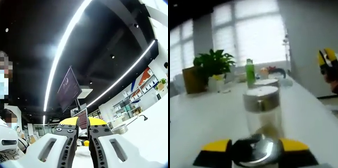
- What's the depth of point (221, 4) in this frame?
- About 8.0 ft from the camera.
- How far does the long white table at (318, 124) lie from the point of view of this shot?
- Somewhere near 0.8 ft.
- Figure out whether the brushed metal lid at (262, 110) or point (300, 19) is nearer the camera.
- Looks like the brushed metal lid at (262, 110).
